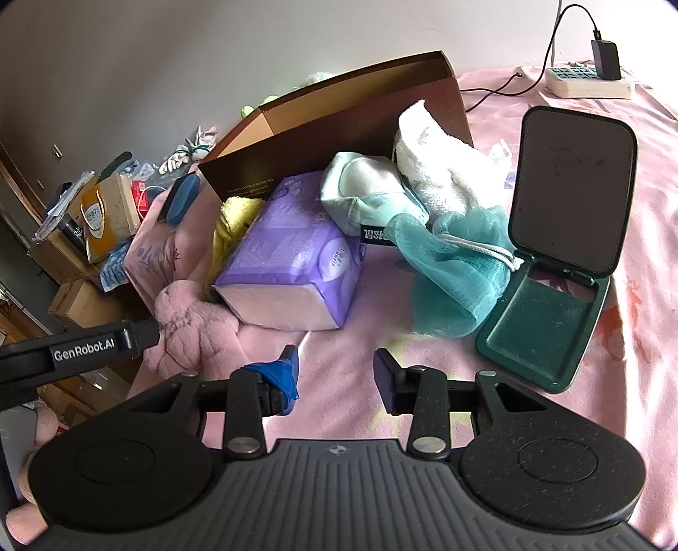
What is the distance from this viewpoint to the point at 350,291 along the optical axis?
24.8cm

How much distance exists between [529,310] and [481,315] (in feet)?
0.147

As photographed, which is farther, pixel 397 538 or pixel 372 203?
pixel 372 203

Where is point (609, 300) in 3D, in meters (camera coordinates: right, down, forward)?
(0.186, 0.017, 0.158)

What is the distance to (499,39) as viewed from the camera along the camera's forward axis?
1.547 feet

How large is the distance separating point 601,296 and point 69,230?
119.5cm

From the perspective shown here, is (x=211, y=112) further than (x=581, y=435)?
Yes

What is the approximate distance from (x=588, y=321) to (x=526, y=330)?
0.147ft

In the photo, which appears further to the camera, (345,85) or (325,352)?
(345,85)

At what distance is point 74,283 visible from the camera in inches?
37.79

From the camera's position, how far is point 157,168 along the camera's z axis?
34.81 inches

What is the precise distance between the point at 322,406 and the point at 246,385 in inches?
5.37

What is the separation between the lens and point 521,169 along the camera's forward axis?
0.486 feet

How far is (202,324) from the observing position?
0.258 m

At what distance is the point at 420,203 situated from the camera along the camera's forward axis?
24.5 cm

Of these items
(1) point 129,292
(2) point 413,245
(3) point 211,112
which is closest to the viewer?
(2) point 413,245

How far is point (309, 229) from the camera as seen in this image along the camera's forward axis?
24.3cm

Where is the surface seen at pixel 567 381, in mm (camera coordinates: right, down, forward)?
(130, 60, 138)

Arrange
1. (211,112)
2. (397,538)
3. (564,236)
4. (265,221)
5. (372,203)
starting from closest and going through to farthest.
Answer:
(397,538) < (564,236) < (372,203) < (265,221) < (211,112)

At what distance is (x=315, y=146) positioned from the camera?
29.7cm

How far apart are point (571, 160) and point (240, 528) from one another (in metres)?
0.190

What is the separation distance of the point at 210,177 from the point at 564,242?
0.379 metres

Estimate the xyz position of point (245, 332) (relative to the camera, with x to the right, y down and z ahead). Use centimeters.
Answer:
(-8.5, 5.2, 27.8)
